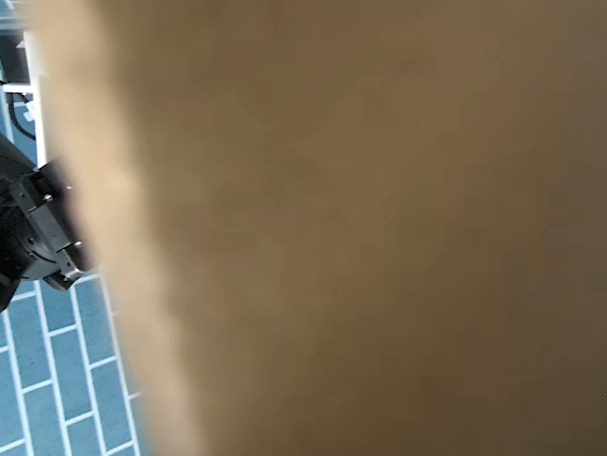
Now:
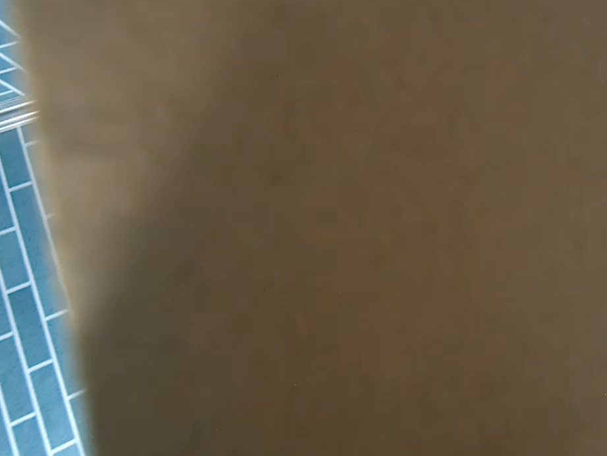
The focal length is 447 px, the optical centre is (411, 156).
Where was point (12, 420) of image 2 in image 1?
out of view
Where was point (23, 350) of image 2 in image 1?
out of view
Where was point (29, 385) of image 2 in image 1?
out of view
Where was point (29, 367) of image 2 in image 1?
out of view
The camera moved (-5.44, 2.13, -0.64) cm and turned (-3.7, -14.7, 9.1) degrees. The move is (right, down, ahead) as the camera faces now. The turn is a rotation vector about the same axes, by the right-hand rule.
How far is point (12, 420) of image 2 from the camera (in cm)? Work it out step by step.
Same point in image 1: out of view, so can't triangulate
Depth ≈ 73.5 cm
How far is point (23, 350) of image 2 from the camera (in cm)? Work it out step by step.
Same point in image 1: out of view, so can't triangulate
Depth ≈ 75.2 cm
